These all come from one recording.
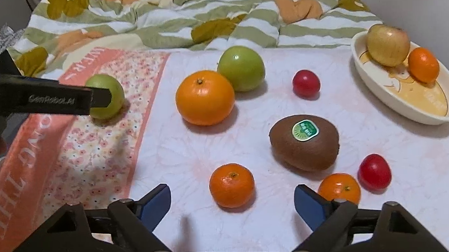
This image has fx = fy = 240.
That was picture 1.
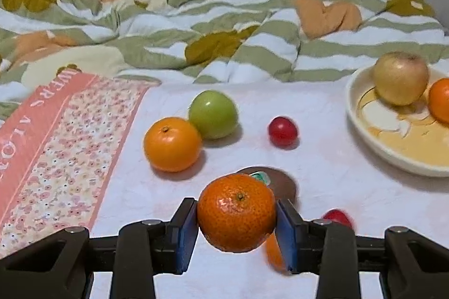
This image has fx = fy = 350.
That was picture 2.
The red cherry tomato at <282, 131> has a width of three centimetres.
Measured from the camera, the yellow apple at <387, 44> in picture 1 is twenty-seven centimetres away.
